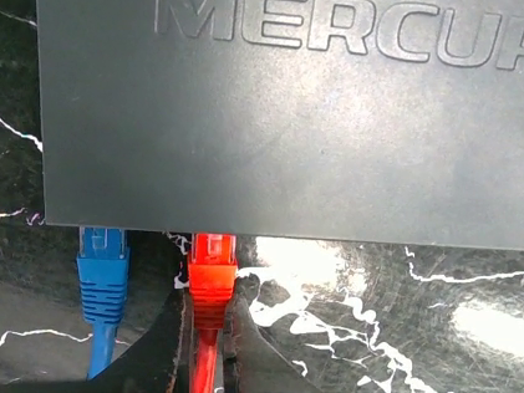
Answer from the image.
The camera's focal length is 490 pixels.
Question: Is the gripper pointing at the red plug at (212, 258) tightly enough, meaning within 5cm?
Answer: yes

